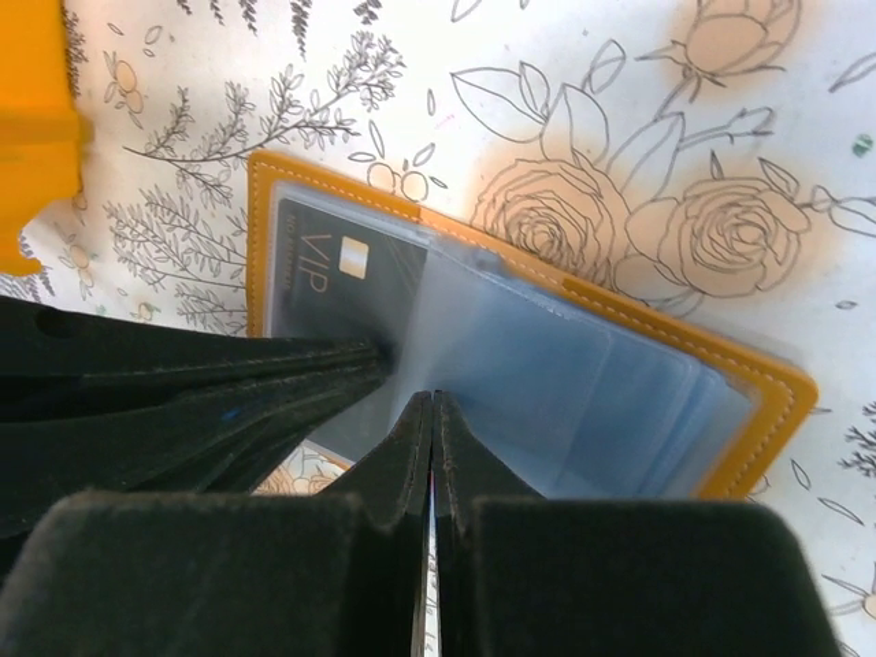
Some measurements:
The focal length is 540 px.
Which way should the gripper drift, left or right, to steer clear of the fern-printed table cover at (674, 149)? Left.
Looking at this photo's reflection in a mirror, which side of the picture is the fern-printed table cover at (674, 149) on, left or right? Left.
